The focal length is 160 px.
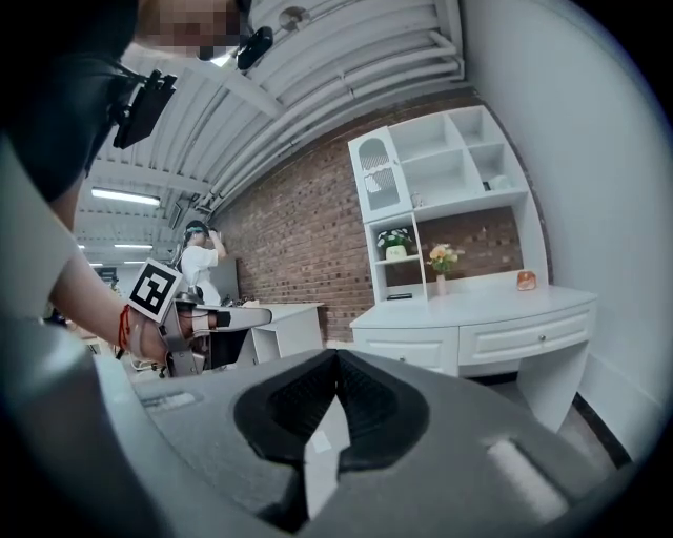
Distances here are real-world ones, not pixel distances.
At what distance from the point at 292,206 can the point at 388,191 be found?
3.753 ft

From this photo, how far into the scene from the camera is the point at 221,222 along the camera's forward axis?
260.8cm

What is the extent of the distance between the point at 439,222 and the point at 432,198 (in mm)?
175

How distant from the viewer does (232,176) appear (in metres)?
1.94

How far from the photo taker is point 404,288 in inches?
41.18

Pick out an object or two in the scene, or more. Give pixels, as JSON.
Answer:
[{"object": "wide drawer", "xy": [525, 340]}]

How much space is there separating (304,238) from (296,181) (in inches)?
27.52

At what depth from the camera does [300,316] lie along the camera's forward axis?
117.6 centimetres

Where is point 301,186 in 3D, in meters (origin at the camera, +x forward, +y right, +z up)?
(1.593, -0.392, 0.919)

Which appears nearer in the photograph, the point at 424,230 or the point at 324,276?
the point at 424,230

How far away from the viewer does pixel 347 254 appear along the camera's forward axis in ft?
4.43

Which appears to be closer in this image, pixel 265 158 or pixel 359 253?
pixel 359 253

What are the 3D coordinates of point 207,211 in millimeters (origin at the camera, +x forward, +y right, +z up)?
(2474, -2501, 1143)

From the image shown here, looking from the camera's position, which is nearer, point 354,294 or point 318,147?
point 354,294

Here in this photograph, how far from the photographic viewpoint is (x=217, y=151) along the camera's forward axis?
1.63 m

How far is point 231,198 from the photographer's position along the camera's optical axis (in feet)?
7.77

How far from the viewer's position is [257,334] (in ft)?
3.68

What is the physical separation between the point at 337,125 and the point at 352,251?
1423 mm
